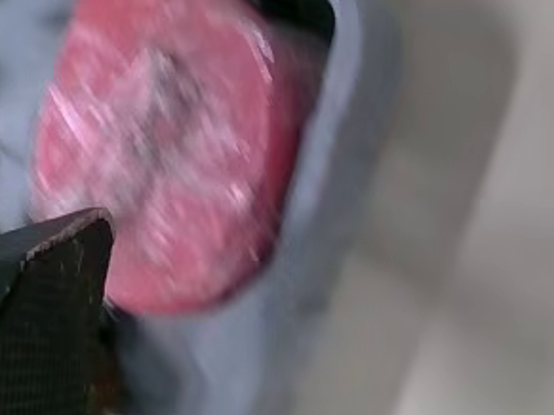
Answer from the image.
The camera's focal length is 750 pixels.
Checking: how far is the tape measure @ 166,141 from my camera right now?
4.6 inches

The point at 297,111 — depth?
4.2 inches

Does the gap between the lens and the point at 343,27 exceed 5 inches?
no

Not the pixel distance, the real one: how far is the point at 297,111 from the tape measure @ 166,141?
0.9 inches

